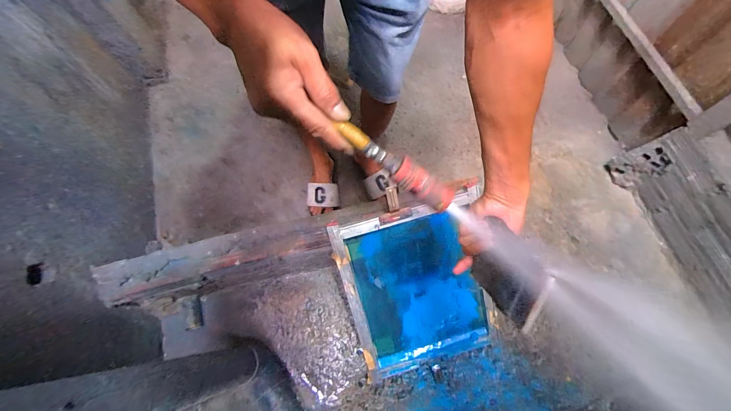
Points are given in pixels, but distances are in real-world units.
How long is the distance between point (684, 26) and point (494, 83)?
3.058ft

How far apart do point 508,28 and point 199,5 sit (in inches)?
11.22

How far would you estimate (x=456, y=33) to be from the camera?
1.303m

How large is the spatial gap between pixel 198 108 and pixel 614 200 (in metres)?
1.522

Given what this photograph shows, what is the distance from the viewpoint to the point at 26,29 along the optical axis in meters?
0.709

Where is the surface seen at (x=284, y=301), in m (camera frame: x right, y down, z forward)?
(-0.246, 0.291, 0.934)

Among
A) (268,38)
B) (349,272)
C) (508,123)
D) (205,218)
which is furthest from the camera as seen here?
(205,218)

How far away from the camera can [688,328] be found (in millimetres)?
888

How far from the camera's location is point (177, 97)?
1.177 metres

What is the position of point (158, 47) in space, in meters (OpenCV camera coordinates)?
(-0.752, -0.575, 1.118)

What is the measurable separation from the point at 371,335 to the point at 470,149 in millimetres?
723

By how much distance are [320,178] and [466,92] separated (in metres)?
0.692

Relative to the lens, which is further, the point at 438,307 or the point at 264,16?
the point at 438,307

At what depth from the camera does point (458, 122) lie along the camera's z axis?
116.0 centimetres

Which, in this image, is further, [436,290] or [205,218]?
[205,218]

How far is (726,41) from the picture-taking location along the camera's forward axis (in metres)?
0.760

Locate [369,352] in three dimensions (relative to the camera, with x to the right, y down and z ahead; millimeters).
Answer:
(9, 394, 824)

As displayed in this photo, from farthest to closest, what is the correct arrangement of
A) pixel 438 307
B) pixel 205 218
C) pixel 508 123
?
1. pixel 205 218
2. pixel 438 307
3. pixel 508 123

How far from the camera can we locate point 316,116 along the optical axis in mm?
275

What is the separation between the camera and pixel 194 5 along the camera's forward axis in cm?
27.2

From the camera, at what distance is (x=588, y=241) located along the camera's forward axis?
1002mm

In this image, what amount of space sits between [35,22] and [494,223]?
3.654 feet
